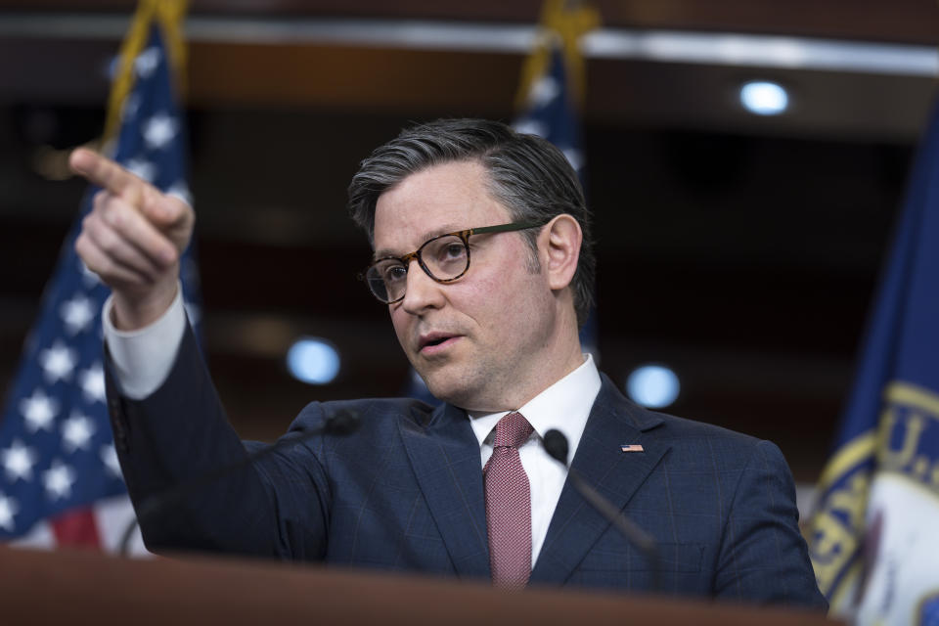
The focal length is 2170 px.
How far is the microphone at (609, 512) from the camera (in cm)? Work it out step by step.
Edge pixels: (545, 431), (661, 582)
Actual size parallel to the image plane ≈ 22.1 cm
Size in pixels = √((661 - 545)² + (582 - 431)²) = 190 px
Distance from the camera = focal length × actual size / size in pixels = 2170 × 22.1 / 190 = 252.4 cm
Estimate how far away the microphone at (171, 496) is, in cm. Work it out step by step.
Edge pixels: (119, 541), (352, 411)
Actual size parallel to the image plane ≈ 31.6 cm
Size in pixels = √((352 - 119)² + (541 - 411)²) = 267 px
Distance from the camera = focal length × actual size / size in pixels = 2170 × 31.6 / 267 = 256.8 cm
